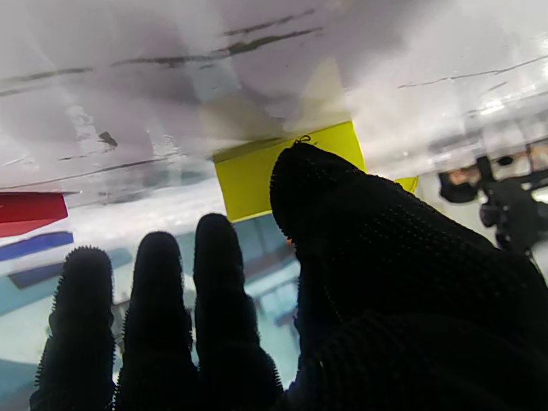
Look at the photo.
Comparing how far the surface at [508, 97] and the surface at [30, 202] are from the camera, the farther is the surface at [508, 97].
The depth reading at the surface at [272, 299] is 41.9 inches.
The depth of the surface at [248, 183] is 4.3 inches.
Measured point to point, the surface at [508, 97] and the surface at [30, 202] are 6.9 inches apart.
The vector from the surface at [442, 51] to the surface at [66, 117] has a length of 2.7 inches.
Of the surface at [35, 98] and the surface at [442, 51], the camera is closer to the surface at [35, 98].
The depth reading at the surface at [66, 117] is 2.2 inches.
